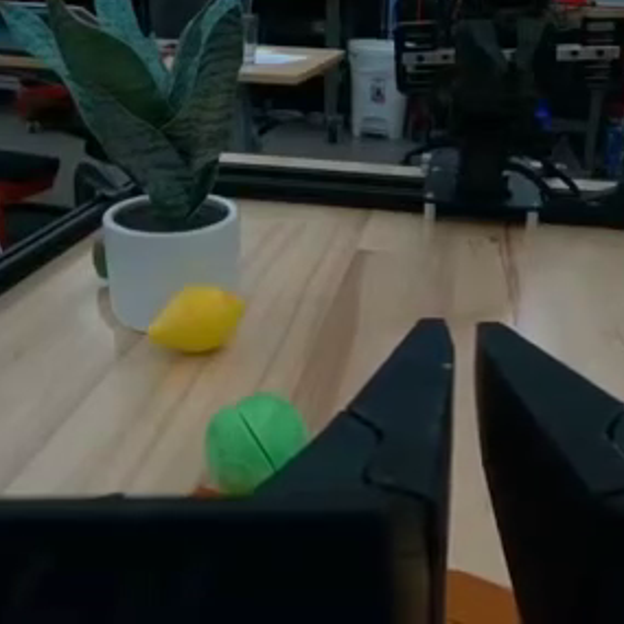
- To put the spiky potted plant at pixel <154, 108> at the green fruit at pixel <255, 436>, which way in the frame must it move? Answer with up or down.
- down
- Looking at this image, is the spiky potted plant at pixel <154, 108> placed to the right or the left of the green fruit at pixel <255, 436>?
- left
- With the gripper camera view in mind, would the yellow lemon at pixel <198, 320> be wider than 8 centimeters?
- no
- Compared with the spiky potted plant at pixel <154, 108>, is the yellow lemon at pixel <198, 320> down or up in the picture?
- down
